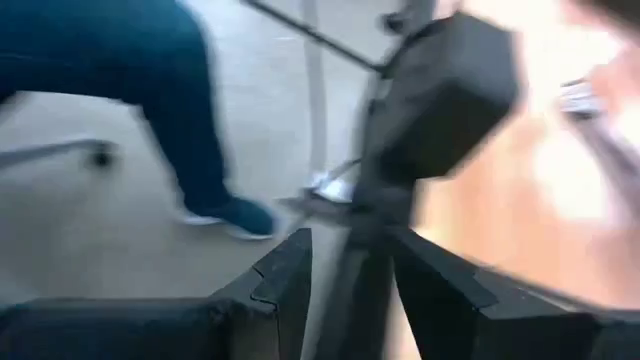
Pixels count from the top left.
(1) Out of pixel (608, 245) and pixel (423, 57), which is closer in? Use a full sentence.
Solution: Depth-wise, of pixel (608, 245) and pixel (423, 57), the nearer is pixel (423, 57).
(2) Tell me the depth offset from pixel (372, 254) to pixel (568, 156). Roughly is fine. Use a full sentence.
Solution: Seen from the camera, pixel (568, 156) lies further off than pixel (372, 254) by about 9 cm.
(3) Straight-line distance, pixel (423, 57) to pixel (372, 254)? Roughly is fine. Use a full sentence.
Solution: The vector from pixel (423, 57) to pixel (372, 254) has a length of 7 cm.
(4) Estimate the distance between the camera and pixel (389, 302). Roughly is fine. Use a full sentence.
Solution: From the viewpoint of this photo, pixel (389, 302) is 11 cm away.
(5) pixel (114, 221) further than 180 cm from cam
Reply YES or NO.
Solution: NO
(6) I need to know if pixel (414, 224) is closer than 23 cm to the camera. Reply YES or NO.
Solution: YES
